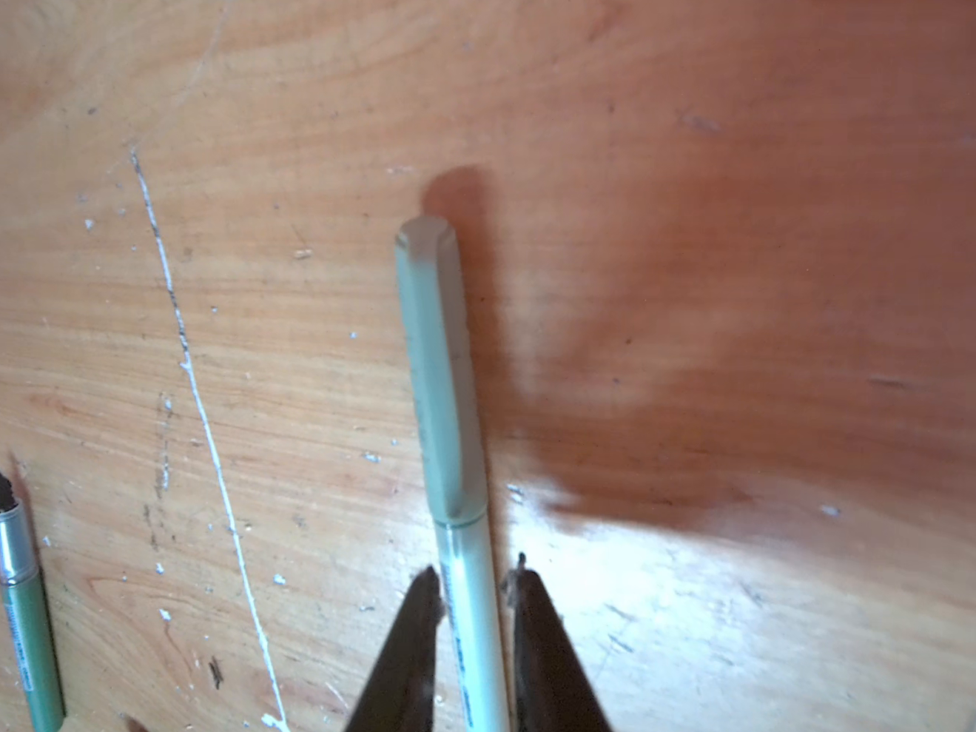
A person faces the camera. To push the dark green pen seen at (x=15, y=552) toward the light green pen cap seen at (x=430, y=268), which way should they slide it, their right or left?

left

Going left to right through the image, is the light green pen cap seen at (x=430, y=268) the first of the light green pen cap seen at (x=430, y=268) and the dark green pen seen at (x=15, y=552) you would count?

no

